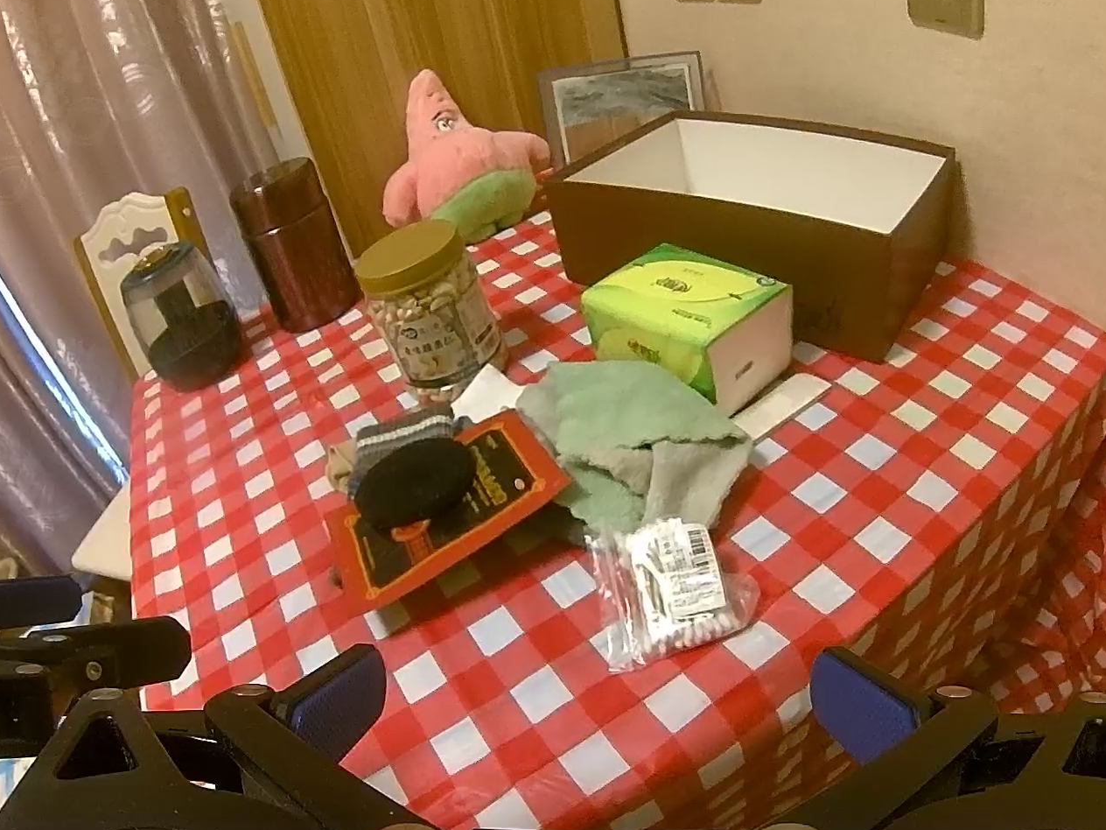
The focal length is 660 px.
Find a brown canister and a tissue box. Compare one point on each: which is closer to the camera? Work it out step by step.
Brown canister: pixel (281, 207), depth ≈ 61.4 cm
Tissue box: pixel (713, 321), depth ≈ 42.2 cm
Depths: 42.2 < 61.4
Closer to the camera: tissue box
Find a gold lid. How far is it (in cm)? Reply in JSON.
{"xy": [422, 250], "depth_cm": 48.0}
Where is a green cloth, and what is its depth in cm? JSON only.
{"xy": [640, 444], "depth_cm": 41.4}
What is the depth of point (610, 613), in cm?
37.6
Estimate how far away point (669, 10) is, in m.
0.728
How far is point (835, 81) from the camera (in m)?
0.595
